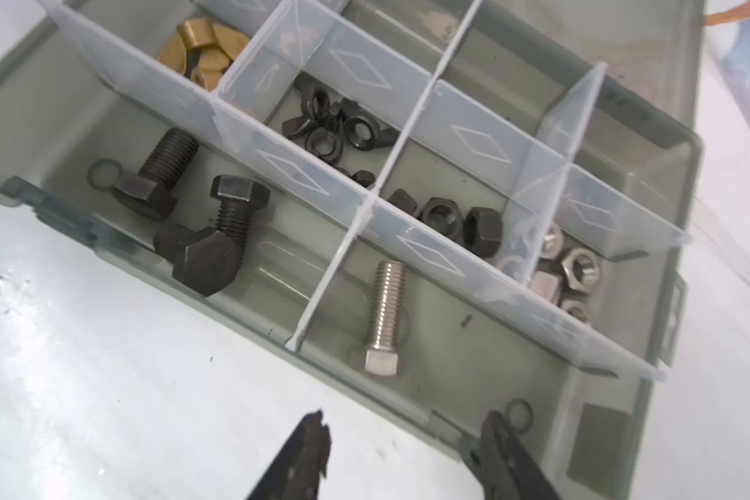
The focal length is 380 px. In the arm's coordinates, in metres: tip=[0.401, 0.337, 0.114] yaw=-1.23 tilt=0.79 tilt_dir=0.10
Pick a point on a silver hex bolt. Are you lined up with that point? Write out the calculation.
Silver hex bolt: pixel (384, 317)
Spot straight below the gripper: (364, 402)
Offset right in the picture: about 0.014 m
Offset up in the picture: about 0.031 m
Picture right, in the arm's axes = (cos(yaw), sin(yaw)) = (cos(-1.23), sin(-1.23)) = (0.334, -0.942)
Picture up, in the arm's axes = (-sin(yaw), cos(yaw)) = (0.942, 0.334)
Move = offset right * picture right + offset up * picture up = 0.014 * (0.334, -0.942) + 0.031 * (0.942, 0.334) = (0.034, -0.003) m
New position = tip + move = (0.401, 0.337) + (0.034, -0.003) = (0.435, 0.334) m
Length of the move = sqrt(0.034^2 + (-0.003)^2) = 0.034 m
Lined up (within 0.02 m)? 0.034 >= 0.02, so no
